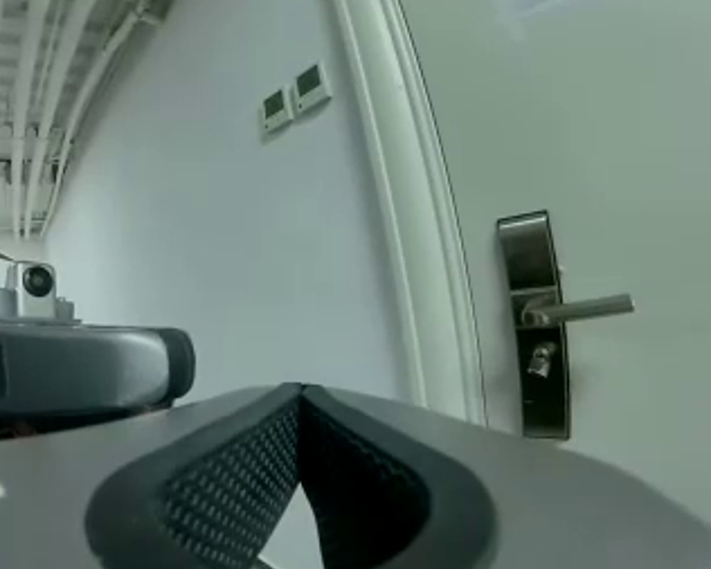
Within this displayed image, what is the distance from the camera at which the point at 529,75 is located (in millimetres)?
398

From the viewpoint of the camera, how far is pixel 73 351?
0.086 metres

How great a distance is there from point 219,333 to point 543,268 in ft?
2.830

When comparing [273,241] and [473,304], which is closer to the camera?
[473,304]

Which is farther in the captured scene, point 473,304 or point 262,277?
point 262,277

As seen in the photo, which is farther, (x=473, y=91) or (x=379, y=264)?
(x=379, y=264)

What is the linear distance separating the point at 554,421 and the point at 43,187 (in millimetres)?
3905

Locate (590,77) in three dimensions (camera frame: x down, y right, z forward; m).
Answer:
(-0.255, 0.318, 0.353)

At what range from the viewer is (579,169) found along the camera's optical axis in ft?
1.300

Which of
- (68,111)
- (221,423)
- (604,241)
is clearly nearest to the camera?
(221,423)

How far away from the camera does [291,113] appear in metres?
0.662

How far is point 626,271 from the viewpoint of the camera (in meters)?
0.389

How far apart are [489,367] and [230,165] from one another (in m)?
0.755

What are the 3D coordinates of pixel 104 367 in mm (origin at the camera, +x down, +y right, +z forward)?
(29, -76, 90)

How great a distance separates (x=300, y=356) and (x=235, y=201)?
426mm

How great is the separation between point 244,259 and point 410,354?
1.628 feet

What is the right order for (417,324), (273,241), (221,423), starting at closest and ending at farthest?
(221,423) < (417,324) < (273,241)

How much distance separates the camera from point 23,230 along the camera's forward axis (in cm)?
302.7

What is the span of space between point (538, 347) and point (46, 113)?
93.95 inches

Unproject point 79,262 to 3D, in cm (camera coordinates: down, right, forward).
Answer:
(-9.9, -209.8, 213.2)

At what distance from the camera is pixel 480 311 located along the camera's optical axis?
0.522 meters

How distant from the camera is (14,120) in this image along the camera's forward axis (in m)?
1.245

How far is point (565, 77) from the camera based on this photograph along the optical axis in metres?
0.372
